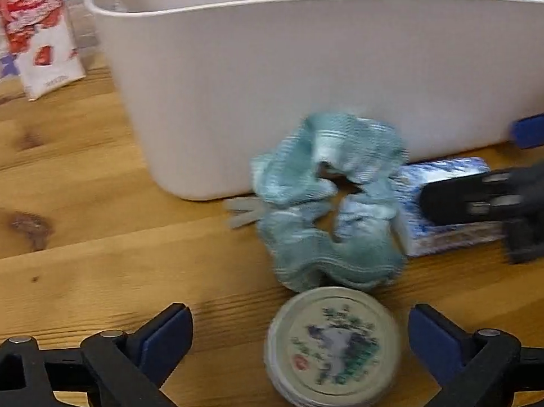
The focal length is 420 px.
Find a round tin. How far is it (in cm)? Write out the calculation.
Location: (333, 351)
Edges: (265, 339), (401, 362)
Size in pixels = √((401 - 265)² + (362 - 339)²) = 138 px
Actual size ≈ 5.3 cm
Distance from the camera = focal length × actual size / size in pixels = 420 × 5.3 / 138 = 16.1 cm
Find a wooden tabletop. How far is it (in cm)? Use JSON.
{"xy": [21, 236], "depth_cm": 20.2}
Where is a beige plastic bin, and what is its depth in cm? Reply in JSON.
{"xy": [347, 68], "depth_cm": 16.0}
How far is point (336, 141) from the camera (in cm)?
16.2
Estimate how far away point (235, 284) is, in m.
0.192
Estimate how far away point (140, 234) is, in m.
0.207
